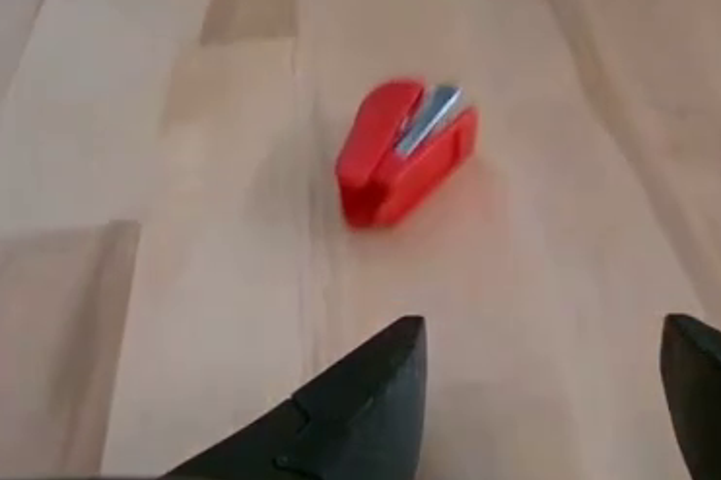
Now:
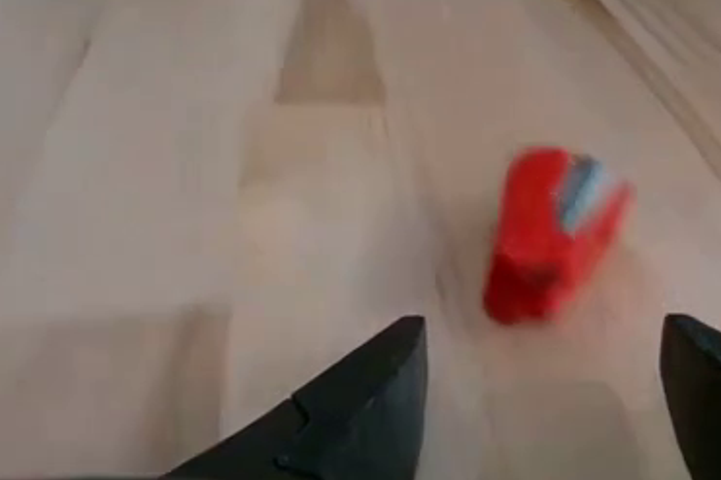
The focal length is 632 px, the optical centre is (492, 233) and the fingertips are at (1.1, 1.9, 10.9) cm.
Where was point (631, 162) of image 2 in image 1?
[505, 81]
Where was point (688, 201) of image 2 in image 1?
[550, 115]
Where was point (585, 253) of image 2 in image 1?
[421, 170]
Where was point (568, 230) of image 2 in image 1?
[402, 153]
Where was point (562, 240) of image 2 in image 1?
[395, 161]
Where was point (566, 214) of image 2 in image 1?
[403, 139]
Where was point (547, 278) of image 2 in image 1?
[377, 192]
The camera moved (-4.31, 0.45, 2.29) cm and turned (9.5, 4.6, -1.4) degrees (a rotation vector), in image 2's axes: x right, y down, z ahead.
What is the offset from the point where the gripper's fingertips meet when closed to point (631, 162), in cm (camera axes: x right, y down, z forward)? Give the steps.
Match in image 1: (505, 81)
Lens distortion: small
With the camera's turn undone = (505, 81) rotated by (-9.5, -4.6, 1.4) degrees = (457, 188)
Shift in x = 457 − 631 = -174 px
Pixels from centre = 457 − 492 = -35 px
Depth = (focal length × move right − pixels from centre × move ahead) ÷ shift = (632 × (-4.31) − (-35) × 2.29) ÷ (-174) = (-2723.92 − (-80.15)) ÷ (-174) = -2643.77 ÷ (-174) = 15.2 cm
Right of the camera = (x − centre x) × depth ÷ focal length = (631 − 492) × 15.2 ÷ 632 = 3.3 cm
Down from the camera = (y − centre y) × depth ÷ focal length = (162 − 233) × 15.2 ÷ 632 = -1.7 cm
Offset = (right, down, depth) − fingertips = (3.3, -1.7, 15.2) − (1.1, 1.9, 10.9) = (2.2, -3.6, 4.3) cm
Would the fingertips close on that exact spot? no
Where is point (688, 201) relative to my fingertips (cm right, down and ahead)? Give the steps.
Match in image 1: (550, 115)
Lens distortion: small
With the camera's turn undone = (550, 115) rotated by (-9.5, -4.6, 1.4) degrees = (500, 222)
Shift in x = 500 − 688 = -188 px
Pixels from centre = 500 − 492 = 8 px
Depth = (focal length × move right − pixels from centre × move ahead) ÷ shift = (632 × (-4.31) − 8 × 2.29) ÷ (-188) = (-2723.92 − 18.32) ÷ (-188) = -2742.24 ÷ (-188) = 14.6 cm
Right of the camera = (x − centre x) × depth ÷ focal length = (688 − 492) × 14.6 ÷ 632 = 4.5 cm
Down from the camera = (y − centre y) × depth ÷ focal length = (201 − 233) × 14.6 ÷ 632 = -0.7 cm
Offset = (right, down, depth) − fingertips = (4.5, -0.7, 14.6) − (1.1, 1.9, 10.9) = (3.4, -2.6, 3.7) cm
Would the fingertips close on that exact spot? no
